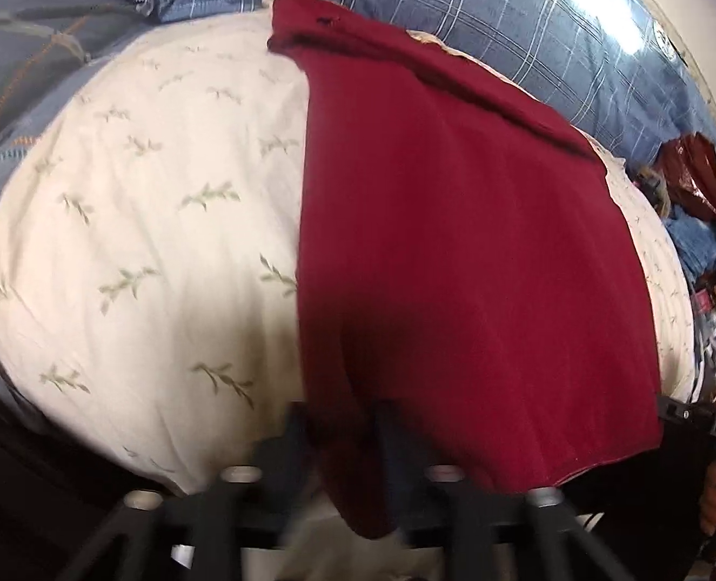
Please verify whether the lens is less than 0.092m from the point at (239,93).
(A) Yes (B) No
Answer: (B) No
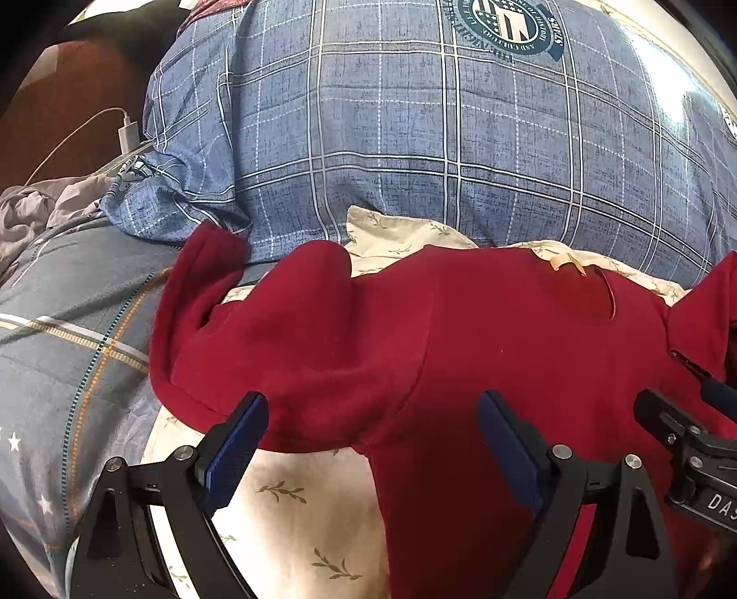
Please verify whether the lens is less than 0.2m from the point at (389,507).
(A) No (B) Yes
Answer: (B) Yes
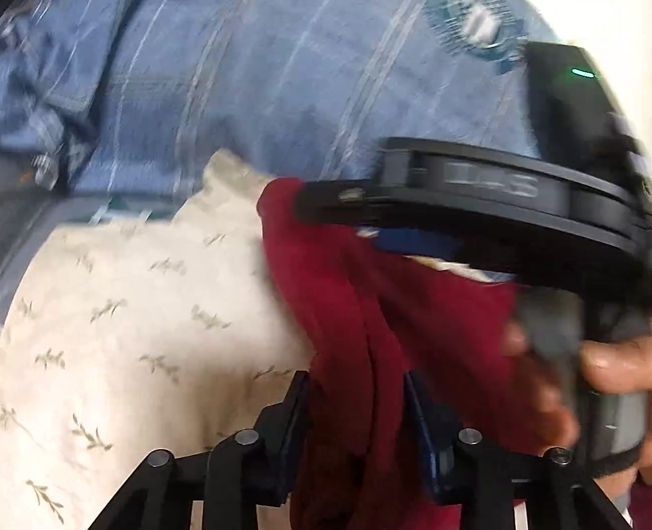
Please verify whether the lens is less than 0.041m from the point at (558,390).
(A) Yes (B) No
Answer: (B) No
